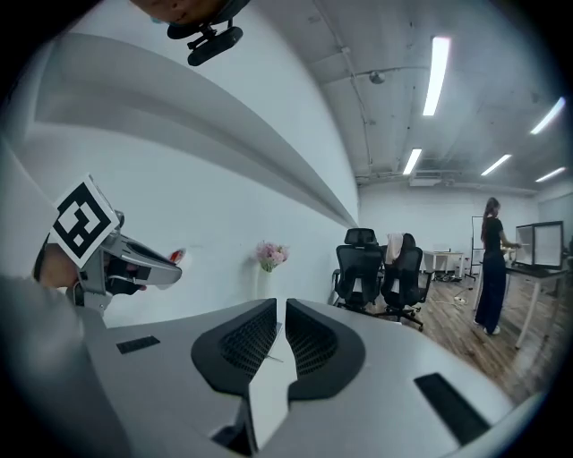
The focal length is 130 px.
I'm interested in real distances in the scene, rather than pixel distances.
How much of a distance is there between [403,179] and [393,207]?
3.527 feet

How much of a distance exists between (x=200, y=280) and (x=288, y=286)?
0.573 meters

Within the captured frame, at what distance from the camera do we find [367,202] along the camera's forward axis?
4.474 meters

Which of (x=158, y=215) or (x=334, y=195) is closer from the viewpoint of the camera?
(x=158, y=215)

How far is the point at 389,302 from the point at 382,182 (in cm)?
450.2

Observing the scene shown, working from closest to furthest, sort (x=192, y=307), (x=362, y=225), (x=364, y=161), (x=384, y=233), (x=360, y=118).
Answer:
(x=192, y=307) → (x=360, y=118) → (x=364, y=161) → (x=384, y=233) → (x=362, y=225)

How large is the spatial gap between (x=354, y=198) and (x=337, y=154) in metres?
1.906

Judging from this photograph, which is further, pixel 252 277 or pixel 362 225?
pixel 362 225

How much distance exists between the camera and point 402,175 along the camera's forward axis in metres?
3.359

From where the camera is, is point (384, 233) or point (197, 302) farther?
point (384, 233)

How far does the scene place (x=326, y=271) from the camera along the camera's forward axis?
151.7 centimetres

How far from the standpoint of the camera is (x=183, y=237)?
34.6cm

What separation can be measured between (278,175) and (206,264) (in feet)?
1.901

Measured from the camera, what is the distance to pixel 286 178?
2.588ft

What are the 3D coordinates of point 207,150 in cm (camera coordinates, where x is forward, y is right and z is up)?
(38.6, -25.8, 27.6)

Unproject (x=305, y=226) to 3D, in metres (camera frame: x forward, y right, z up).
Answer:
(1.022, 0.172, 0.036)

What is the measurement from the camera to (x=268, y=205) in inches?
26.06

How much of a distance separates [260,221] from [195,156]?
1.225 feet

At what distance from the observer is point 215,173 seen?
42.2 centimetres

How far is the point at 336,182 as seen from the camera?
126.6 centimetres

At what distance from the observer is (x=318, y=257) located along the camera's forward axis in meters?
1.266

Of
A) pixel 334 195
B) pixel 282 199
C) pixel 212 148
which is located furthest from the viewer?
pixel 334 195

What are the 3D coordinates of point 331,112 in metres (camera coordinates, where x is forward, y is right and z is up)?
(1.477, 0.682, 1.679)
